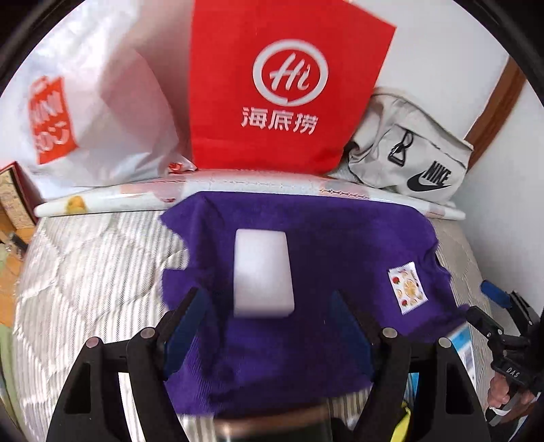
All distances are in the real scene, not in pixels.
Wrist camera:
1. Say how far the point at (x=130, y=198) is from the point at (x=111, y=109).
0.108 metres
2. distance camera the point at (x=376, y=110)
0.250 metres
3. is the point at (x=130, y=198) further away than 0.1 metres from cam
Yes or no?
yes
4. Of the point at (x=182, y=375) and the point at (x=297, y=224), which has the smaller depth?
the point at (x=182, y=375)
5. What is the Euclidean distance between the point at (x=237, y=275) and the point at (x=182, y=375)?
0.096 metres
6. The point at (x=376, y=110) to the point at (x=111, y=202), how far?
0.395 metres
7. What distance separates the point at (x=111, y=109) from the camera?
0.128 metres
